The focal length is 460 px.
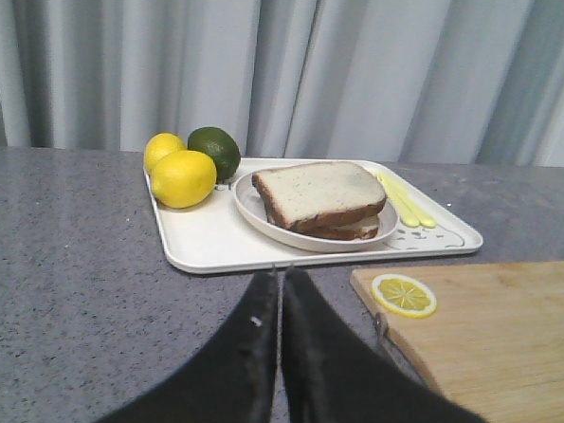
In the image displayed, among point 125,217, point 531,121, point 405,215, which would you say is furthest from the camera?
point 531,121

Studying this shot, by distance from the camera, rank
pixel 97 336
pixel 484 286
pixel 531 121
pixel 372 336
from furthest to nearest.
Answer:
pixel 531 121 → pixel 484 286 → pixel 372 336 → pixel 97 336

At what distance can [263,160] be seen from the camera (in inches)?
27.38

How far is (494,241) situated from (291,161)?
30.6cm

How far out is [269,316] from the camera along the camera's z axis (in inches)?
3.80

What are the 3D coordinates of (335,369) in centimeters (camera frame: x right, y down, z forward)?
(0.8, 2.5, 7.4)

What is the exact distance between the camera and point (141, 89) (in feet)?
2.110

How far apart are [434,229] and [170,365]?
38.9 cm

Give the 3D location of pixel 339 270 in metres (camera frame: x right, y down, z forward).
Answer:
(0.059, 0.060, 0.475)

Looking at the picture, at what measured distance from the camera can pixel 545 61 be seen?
0.847m

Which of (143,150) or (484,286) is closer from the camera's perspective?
(484,286)

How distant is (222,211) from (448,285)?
0.258 m

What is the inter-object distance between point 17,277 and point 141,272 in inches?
3.83

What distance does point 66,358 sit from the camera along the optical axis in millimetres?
318

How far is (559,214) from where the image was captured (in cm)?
71.0

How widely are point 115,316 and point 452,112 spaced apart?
71.6 cm

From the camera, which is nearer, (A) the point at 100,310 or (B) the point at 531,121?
(A) the point at 100,310

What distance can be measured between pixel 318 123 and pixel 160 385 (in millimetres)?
724

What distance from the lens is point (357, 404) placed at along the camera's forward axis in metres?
0.065

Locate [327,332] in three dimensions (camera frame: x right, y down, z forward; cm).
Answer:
(0.8, 2.2, 8.6)

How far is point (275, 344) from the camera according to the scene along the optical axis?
0.099 metres

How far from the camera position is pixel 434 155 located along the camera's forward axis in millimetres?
896

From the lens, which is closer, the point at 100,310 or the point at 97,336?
the point at 97,336
